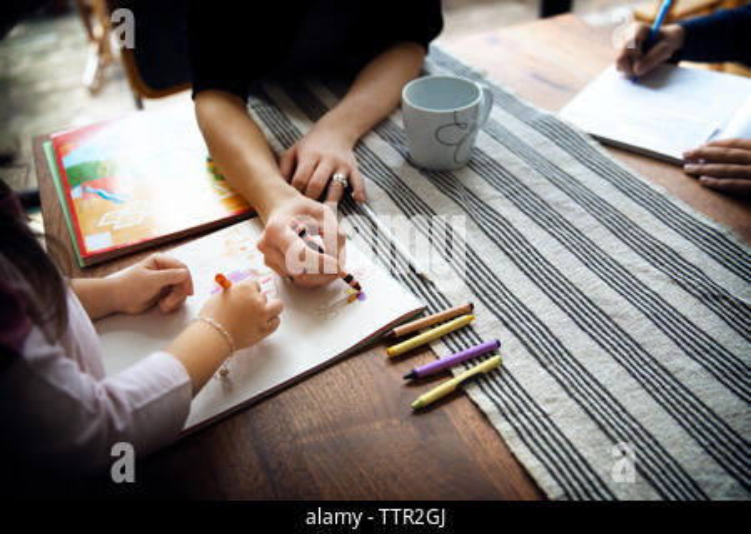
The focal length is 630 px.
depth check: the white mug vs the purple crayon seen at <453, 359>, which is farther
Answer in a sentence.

In terms of distance to the camera, between the white mug and the purple crayon seen at <453, 359> the larger belongs to the white mug.

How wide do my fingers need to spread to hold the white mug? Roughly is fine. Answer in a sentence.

To grasp the white mug, the gripper must open about 0.09 m.

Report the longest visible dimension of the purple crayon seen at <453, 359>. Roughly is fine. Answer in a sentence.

The longest measurement of the purple crayon seen at <453, 359> is around 0.09 m.

